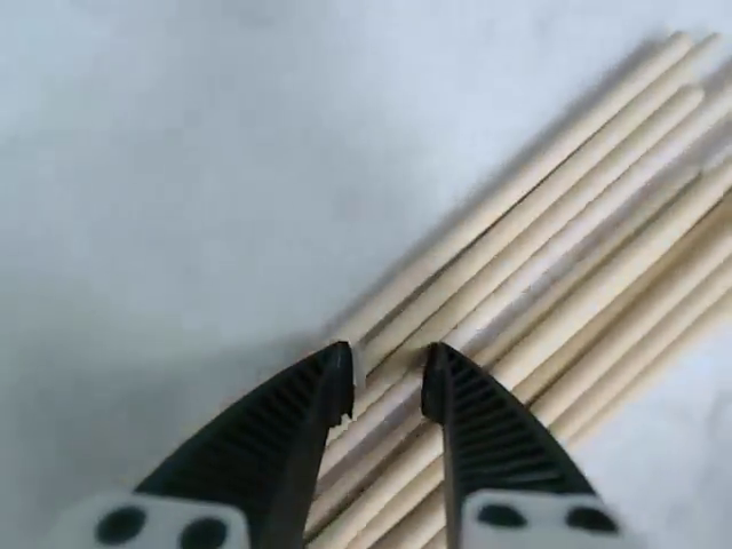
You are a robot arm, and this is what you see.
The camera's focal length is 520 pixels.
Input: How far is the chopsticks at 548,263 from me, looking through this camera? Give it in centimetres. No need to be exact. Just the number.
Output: 14
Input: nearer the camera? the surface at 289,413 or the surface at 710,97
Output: surface at 289,413
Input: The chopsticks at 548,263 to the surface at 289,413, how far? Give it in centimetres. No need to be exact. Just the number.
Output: 8
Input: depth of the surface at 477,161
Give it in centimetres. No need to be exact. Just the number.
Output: 14
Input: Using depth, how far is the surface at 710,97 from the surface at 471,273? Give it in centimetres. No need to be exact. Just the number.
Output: 8
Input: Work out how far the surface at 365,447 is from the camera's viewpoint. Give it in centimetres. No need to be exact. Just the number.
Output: 15
